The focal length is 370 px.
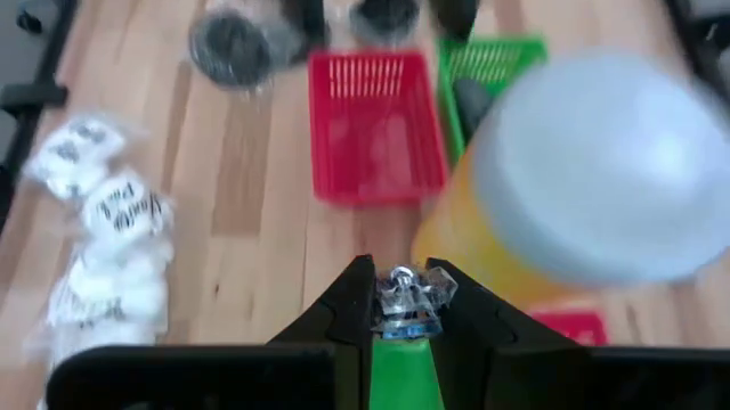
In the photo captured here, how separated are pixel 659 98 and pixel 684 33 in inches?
16.93

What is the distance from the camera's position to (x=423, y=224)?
11.81 inches

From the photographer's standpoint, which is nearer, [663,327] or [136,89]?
[663,327]

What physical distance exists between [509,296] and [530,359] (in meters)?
0.175

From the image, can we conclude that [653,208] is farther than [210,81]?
No

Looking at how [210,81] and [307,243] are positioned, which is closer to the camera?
[307,243]

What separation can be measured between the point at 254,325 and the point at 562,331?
25.6 centimetres

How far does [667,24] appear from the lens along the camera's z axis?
1.539 feet

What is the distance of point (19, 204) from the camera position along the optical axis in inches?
13.44

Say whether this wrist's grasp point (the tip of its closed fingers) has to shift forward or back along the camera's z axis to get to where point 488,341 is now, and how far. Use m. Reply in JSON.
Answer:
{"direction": "back", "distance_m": 0.048}

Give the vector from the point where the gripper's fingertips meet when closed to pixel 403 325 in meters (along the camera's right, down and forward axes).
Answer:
(-0.002, 0.009, -0.025)

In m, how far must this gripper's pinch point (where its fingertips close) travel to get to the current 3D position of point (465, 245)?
0.100

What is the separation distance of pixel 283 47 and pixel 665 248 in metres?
0.388

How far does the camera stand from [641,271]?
0.135 meters

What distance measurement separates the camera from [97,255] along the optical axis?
0.294m

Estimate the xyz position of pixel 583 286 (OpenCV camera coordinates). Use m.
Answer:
(0.091, 0.034, 0.153)

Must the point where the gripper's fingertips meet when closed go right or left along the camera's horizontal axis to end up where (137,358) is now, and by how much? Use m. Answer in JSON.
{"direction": "left", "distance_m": 0.033}

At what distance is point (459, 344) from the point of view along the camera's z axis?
7.3cm

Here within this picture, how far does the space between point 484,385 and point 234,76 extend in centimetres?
40.8

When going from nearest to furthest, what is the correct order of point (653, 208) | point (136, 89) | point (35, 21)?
point (653, 208) < point (136, 89) < point (35, 21)

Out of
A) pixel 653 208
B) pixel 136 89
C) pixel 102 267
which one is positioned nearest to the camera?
pixel 653 208

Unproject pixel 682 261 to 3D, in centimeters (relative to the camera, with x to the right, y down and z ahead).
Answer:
(11.8, 2.1, 13.6)

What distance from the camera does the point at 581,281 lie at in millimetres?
150

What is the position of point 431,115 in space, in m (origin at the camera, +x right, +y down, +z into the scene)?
(0.061, -0.083, 0.340)

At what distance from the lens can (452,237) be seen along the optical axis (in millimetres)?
212

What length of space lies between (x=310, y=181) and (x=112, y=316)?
0.198 meters

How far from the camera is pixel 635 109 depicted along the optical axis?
15.3 centimetres
